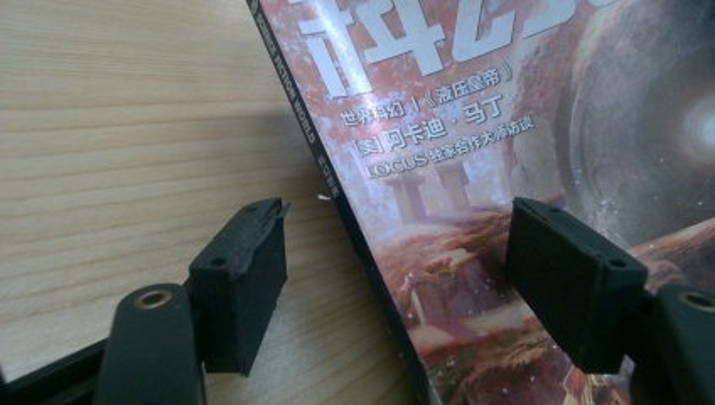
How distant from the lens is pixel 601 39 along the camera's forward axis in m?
0.11

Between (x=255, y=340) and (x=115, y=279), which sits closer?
(x=255, y=340)

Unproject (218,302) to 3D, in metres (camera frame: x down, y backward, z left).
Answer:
(0.018, -0.067, 0.025)

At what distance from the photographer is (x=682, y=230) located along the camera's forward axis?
9.9 cm

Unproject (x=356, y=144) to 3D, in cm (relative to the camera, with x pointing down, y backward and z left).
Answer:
(-1.6, -9.8, 0.0)

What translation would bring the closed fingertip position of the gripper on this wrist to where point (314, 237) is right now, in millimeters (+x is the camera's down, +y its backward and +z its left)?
(5, -22, 26)

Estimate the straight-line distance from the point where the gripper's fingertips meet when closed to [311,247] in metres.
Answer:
0.03

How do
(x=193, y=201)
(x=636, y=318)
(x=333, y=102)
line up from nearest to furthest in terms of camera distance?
(x=636, y=318) → (x=333, y=102) → (x=193, y=201)

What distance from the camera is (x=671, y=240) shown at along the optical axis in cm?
9.8

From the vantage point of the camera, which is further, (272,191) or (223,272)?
(272,191)

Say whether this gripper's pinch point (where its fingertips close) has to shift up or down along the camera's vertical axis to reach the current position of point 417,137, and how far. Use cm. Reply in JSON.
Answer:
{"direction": "up", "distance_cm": 2.6}

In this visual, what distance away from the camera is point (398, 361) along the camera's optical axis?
0.391 feet

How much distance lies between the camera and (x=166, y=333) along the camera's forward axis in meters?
0.06

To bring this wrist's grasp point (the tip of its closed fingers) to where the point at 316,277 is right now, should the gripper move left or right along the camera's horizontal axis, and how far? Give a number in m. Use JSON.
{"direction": "left", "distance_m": 0.024}

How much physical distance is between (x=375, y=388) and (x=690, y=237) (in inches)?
3.84

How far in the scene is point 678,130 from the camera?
4.66 inches

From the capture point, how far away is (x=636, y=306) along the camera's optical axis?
66mm

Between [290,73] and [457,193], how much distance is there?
0.180 ft

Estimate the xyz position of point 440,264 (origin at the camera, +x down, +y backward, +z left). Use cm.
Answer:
(1.6, -9.7, -2.2)

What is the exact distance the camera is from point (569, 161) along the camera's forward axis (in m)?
0.10

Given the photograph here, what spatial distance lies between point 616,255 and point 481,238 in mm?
35

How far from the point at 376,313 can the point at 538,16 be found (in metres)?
0.10

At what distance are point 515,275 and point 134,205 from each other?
0.12m

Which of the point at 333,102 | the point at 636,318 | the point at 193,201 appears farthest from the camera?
the point at 193,201

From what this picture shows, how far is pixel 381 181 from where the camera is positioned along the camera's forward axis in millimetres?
99

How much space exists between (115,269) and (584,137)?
0.455 feet
